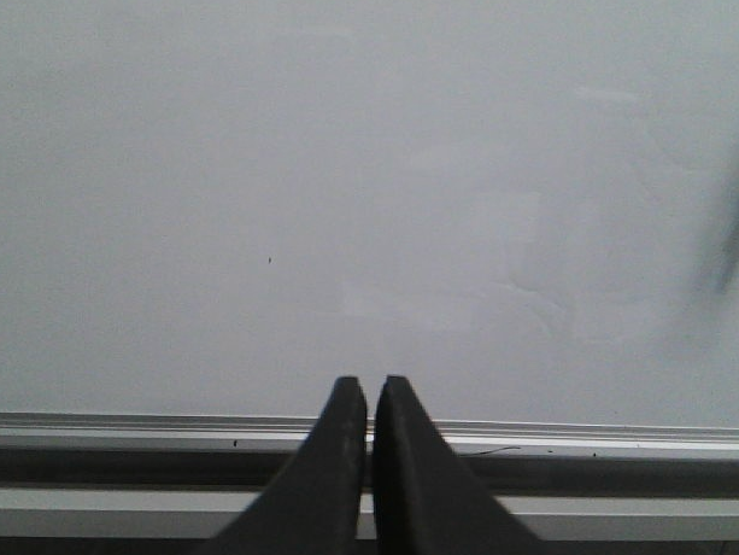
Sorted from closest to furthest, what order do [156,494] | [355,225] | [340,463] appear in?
[340,463] < [355,225] < [156,494]

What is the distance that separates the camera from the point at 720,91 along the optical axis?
0.858 feet

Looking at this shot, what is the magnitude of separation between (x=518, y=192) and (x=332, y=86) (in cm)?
9.8

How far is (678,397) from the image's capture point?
1.053ft

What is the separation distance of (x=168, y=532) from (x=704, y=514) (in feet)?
0.99

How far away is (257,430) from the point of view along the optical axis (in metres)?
0.31

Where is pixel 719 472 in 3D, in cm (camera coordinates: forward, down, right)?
(34.8, 11.1, 20.1)

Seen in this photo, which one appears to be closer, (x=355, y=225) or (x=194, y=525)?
(x=355, y=225)

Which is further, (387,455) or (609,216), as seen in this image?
(609,216)

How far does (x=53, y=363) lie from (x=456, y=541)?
27.9 cm

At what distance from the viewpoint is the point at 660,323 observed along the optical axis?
30.3cm

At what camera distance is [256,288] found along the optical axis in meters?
0.28

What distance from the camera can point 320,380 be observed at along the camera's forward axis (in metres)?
0.30

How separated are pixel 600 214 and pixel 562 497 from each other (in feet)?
0.56

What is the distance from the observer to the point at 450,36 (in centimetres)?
24.7

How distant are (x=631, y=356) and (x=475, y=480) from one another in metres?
0.26

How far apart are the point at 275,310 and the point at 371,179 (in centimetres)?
7.9

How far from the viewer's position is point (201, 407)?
30.6 centimetres

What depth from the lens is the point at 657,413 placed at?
32.4 cm

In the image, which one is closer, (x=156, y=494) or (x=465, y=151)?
(x=465, y=151)

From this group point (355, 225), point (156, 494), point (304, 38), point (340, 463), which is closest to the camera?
point (340, 463)

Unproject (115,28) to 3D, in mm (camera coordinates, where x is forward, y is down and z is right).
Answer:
(239, -101, -103)

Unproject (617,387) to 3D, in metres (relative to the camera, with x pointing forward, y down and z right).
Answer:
(0.316, 0.058, 0.130)
